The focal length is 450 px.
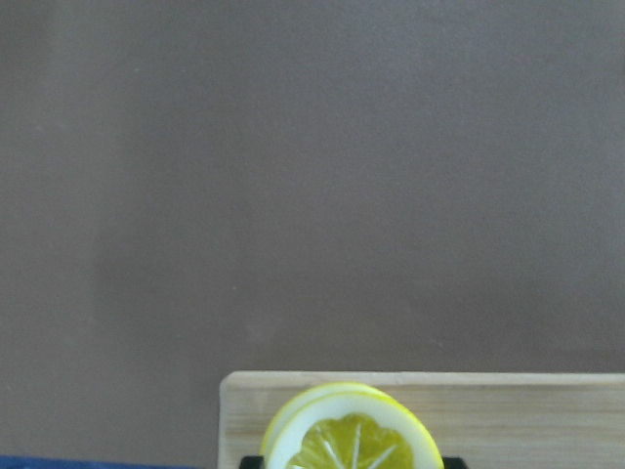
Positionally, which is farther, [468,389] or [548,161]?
[548,161]

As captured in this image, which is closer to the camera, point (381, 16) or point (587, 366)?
point (587, 366)

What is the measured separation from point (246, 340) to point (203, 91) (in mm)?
111

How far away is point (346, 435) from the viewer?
0.467 ft

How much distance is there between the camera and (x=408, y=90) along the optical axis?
0.646ft

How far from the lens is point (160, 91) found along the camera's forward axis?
20.2 centimetres

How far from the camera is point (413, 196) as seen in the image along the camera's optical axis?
190 mm

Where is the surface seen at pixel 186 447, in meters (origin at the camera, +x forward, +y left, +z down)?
(0.180, 0.051, 0.086)

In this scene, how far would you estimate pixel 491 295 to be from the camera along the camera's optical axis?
183 mm

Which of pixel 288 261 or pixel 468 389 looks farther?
pixel 288 261

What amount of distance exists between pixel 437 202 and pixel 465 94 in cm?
5.0

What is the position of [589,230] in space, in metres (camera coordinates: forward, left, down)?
(0.185, -0.113, -0.001)

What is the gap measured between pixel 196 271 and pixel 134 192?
4.4 centimetres

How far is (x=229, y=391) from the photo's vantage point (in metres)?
0.172

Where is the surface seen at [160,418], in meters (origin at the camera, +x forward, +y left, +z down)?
(0.182, 0.062, 0.075)

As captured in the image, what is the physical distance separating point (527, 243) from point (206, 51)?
0.533 ft

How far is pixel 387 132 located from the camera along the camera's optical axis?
19.5 centimetres

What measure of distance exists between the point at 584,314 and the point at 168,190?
0.589 ft

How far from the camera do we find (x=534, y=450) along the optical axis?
0.161 meters

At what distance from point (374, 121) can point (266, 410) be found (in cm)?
12.6

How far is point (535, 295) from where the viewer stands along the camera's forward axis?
0.182 m
